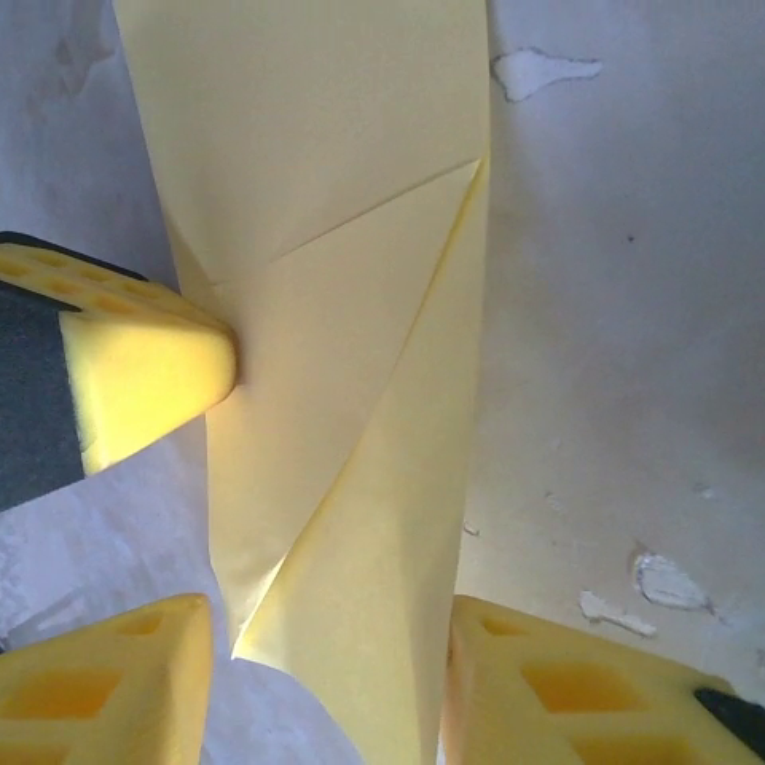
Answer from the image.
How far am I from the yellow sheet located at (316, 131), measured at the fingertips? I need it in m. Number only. 0.089
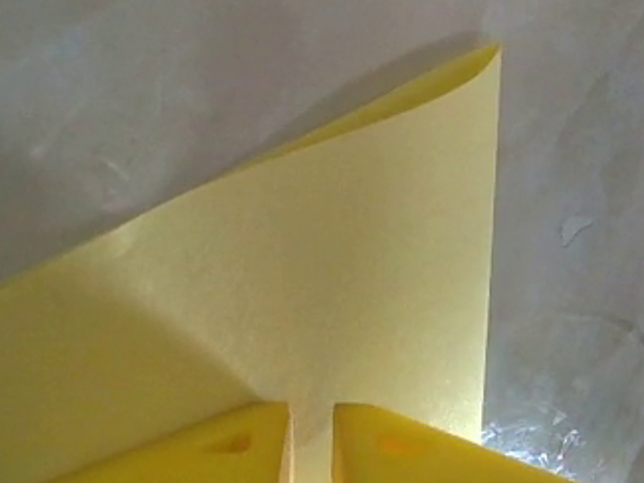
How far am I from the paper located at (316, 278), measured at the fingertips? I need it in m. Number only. 0.020
